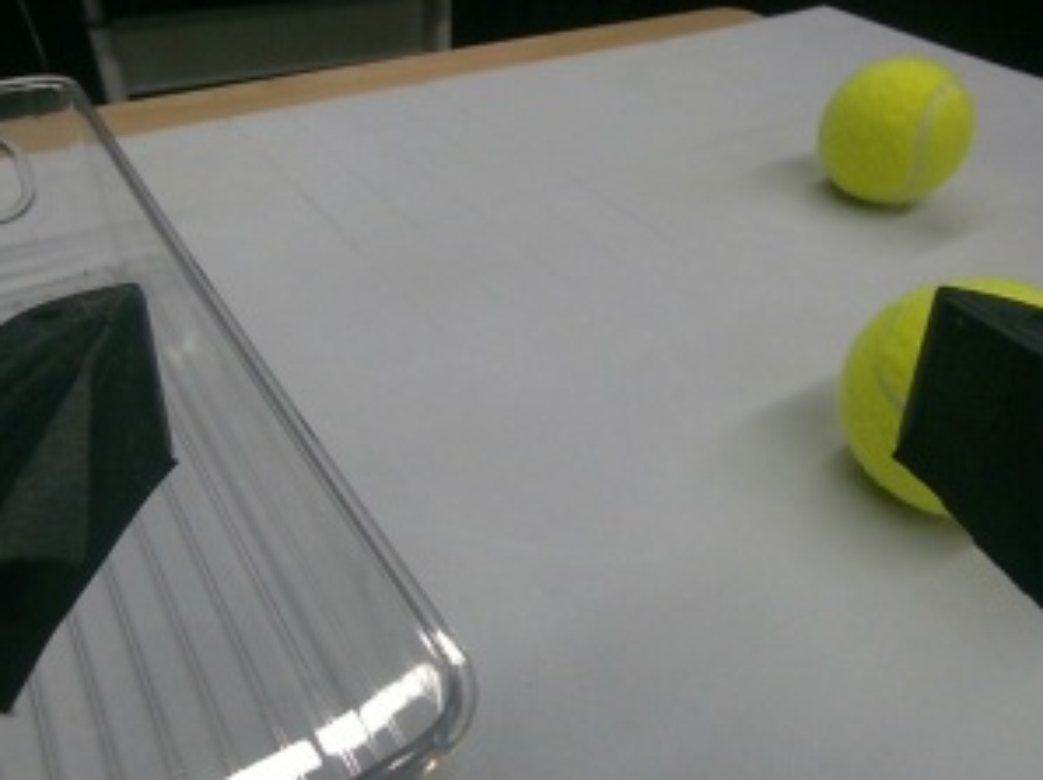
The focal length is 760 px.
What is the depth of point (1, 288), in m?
0.28
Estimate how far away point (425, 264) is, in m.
0.30
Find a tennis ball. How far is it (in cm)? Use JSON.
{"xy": [901, 110], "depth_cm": 32.8}
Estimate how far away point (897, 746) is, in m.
0.16
